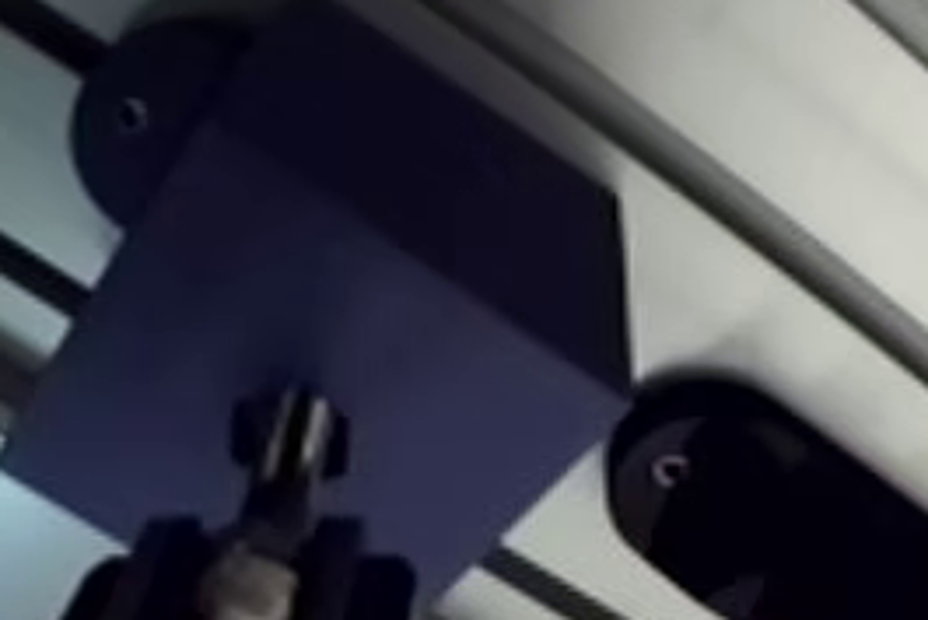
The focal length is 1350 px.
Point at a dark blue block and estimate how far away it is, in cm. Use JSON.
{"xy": [369, 257], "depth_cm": 18.5}
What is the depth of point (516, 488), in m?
0.21
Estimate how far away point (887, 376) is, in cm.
27.3
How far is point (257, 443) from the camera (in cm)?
19.9
